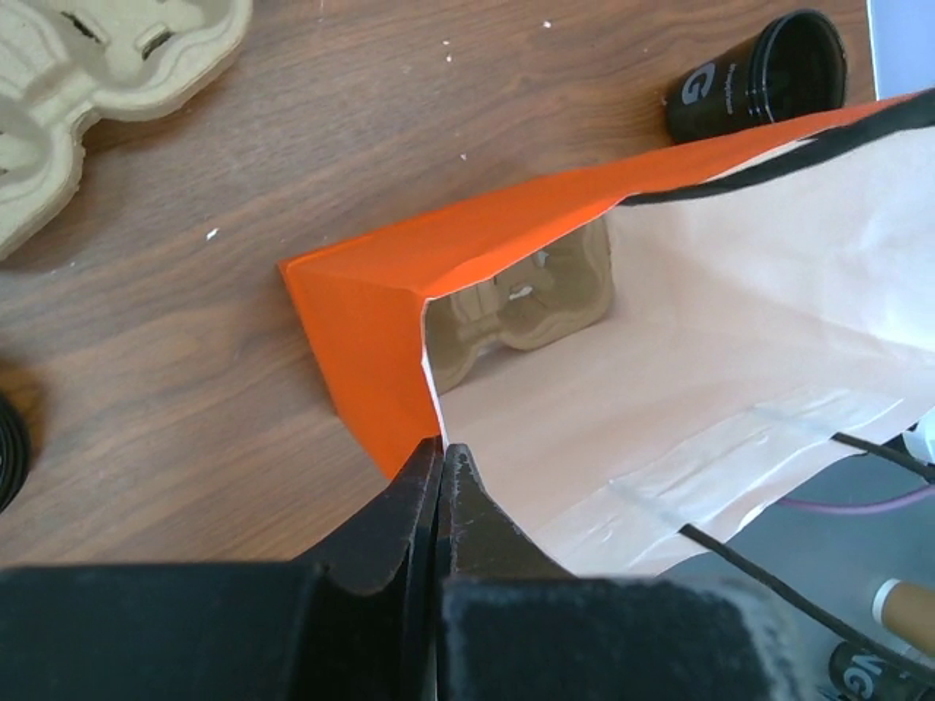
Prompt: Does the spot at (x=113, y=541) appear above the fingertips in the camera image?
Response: No.

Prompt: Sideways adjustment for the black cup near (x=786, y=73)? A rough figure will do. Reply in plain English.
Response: Compared with the fingertips, the black cup near (x=786, y=73) sits off to the side by 10 inches to the right.

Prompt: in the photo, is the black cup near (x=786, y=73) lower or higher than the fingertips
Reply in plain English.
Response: In the photo, the black cup near (x=786, y=73) appears higher than the fingertips.

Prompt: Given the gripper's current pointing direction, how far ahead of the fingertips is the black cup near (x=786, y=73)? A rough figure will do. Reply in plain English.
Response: The forward offset of the black cup near (x=786, y=73) from the gripper's fingertips along the gripper's axis is 14 inches.

